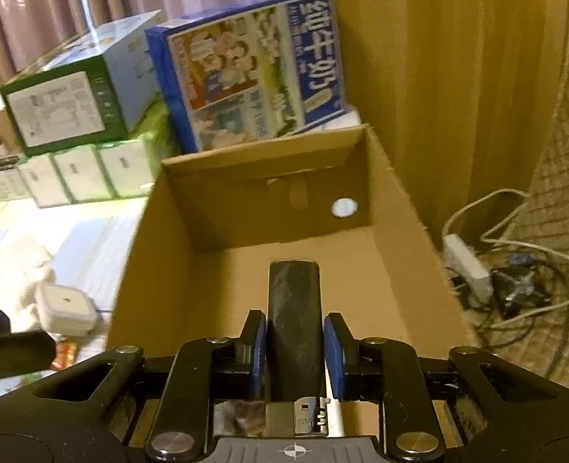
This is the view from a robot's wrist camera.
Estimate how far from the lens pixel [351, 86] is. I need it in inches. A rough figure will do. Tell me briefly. Pixel [351, 86] lies at roughly 29 in from the camera.
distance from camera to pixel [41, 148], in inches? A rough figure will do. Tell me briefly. The z-distance from the camera to pixel [41, 148] is 22 in.
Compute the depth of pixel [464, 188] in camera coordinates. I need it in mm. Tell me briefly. The distance between the lens and pixel [464, 188] is 873 mm.
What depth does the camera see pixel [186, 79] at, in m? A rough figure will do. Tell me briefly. Relative to the camera, pixel [186, 79] sits at a depth of 0.52 m.
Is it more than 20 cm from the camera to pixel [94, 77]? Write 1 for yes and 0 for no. 1
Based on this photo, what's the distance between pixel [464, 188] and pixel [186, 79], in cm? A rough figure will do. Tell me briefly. Taking depth into account, pixel [464, 188] and pixel [186, 79] are 65 cm apart.
